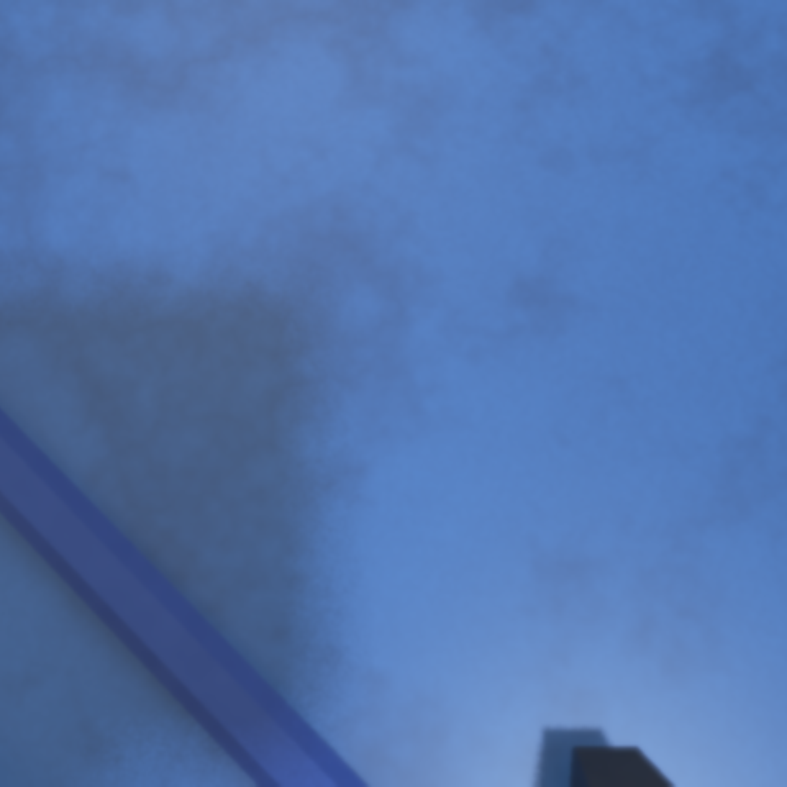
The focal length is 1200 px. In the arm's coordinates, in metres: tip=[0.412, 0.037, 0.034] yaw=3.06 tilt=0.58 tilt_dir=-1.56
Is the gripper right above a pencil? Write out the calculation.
Pencil: at (48, 509)
Spot straight below the gripper: (230, 781)
Offset right in the picture ~ -0.017 m
Offset up in the picture ~ 0.025 m
Picture right, in the arm's axes = (cos(yaw), sin(yaw)) = (cos(3.06), sin(3.06)) = (-0.997, 0.082)
Picture up, in the arm's axes = (-sin(yaw), cos(yaw)) = (-0.082, -0.997)
Move = offset right * picture right + offset up * picture up = -0.017 * (-0.997, 0.082) + 0.025 * (-0.082, -0.997) = (0.015, -0.026) m
Target = tip + move = (0.412, 0.037) + (0.015, -0.026) = (0.427, 0.011) m
Length of the move = sqrt(0.015**2 + (-0.026)**2) = 0.030 m
Lined up (within 0.02 m)? 0.030 >= 0.02, so no
